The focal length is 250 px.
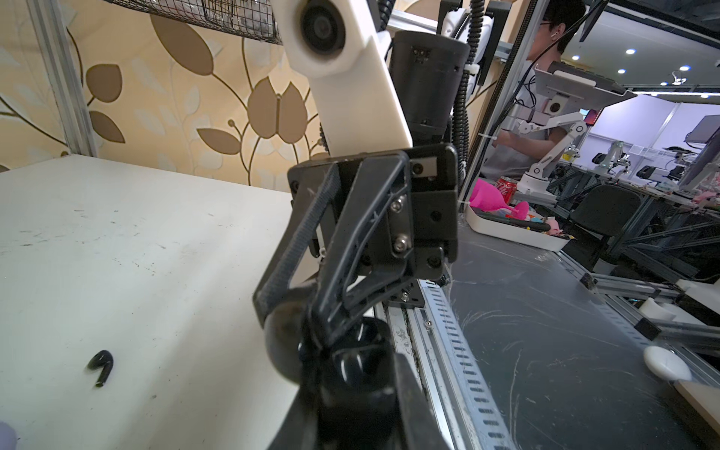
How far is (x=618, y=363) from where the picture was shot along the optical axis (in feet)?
1.251

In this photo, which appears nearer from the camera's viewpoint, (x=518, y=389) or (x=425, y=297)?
(x=518, y=389)

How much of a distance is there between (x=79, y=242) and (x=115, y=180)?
228 mm

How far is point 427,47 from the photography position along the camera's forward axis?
0.553ft

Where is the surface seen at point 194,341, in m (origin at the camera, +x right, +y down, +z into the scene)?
(-0.185, 0.122, 0.280)

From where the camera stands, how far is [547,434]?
0.271m

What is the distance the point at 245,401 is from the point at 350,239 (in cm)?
24.1

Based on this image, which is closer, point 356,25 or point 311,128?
point 356,25

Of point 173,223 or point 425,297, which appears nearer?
point 425,297

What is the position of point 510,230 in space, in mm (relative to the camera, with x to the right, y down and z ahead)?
(412, 15, 682)

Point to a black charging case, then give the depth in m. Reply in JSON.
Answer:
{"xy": [353, 362], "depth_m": 0.075}

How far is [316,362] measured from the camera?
2.99 inches

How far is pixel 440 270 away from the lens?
138mm

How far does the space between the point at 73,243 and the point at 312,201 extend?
470mm

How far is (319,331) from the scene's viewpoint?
76 mm

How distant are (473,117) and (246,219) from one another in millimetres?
620

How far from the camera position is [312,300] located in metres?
0.078

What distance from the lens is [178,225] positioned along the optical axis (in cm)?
45.0
